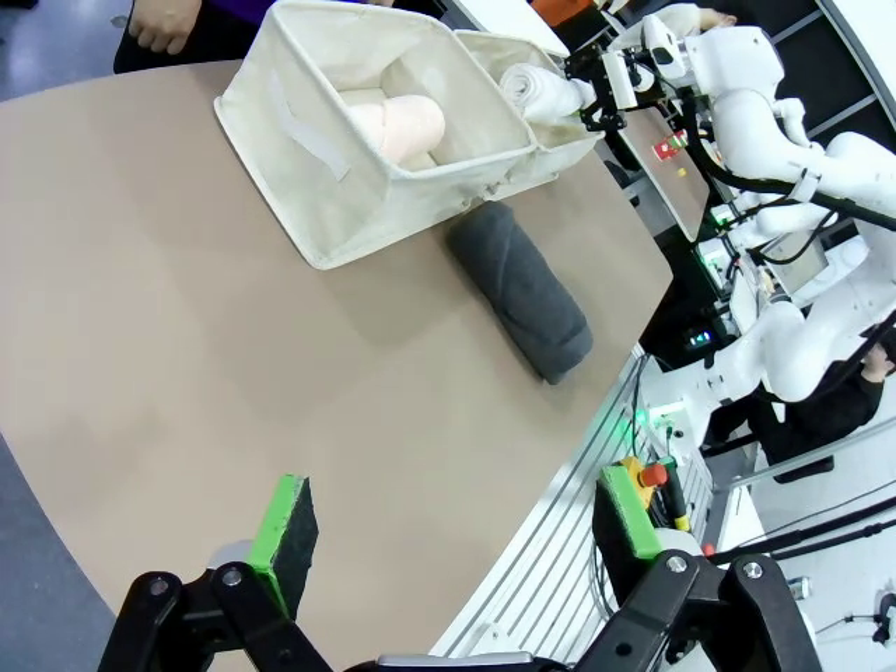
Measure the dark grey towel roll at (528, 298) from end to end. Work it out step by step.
Real span: about 20.5 cm
Edges: (470, 215), (575, 365)
Span in the image = sqrt((575 - 470)^2 + (365 - 215)^2) = 183 px
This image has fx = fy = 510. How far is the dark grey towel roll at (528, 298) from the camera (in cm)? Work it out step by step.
Depth = focal length * real span / span in the image = 510 * 20.5 / 183 = 57.1 cm
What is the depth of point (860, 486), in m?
1.95
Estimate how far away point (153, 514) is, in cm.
27.8
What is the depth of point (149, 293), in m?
0.33
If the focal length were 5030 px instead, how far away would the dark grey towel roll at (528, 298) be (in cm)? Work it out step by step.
Depth = focal length * real span / span in the image = 5030 * 20.5 / 183 = 563.5 cm
